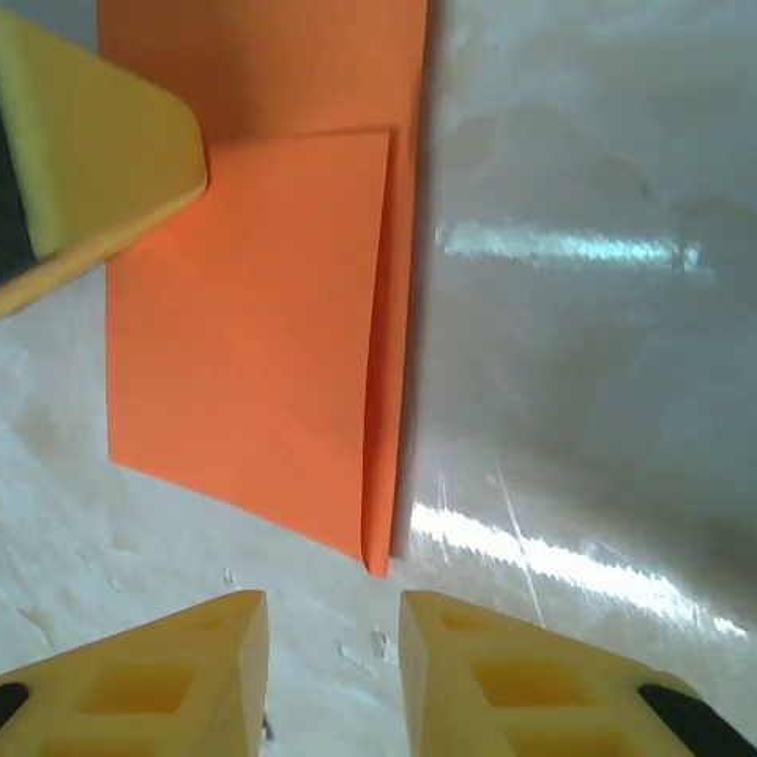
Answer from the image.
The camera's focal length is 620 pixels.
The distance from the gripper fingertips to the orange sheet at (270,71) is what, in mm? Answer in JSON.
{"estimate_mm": 108}

